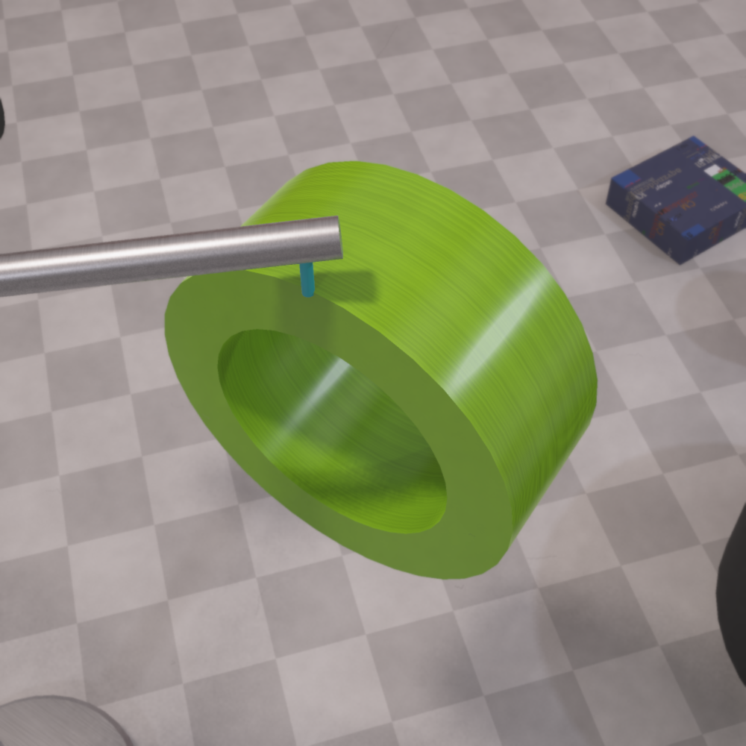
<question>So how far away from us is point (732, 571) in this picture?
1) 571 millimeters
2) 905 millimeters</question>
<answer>1)</answer>
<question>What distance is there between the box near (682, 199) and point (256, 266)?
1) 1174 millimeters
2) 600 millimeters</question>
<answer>2)</answer>
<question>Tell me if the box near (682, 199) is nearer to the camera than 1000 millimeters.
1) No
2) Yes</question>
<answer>2)</answer>
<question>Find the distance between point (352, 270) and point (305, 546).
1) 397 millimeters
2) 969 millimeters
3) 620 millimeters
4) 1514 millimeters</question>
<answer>1)</answer>
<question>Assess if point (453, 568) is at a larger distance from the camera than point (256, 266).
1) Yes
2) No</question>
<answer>1)</answer>
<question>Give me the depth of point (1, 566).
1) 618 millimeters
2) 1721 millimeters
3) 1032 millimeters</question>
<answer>1)</answer>
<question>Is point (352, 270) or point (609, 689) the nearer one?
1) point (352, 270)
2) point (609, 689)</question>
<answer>1)</answer>
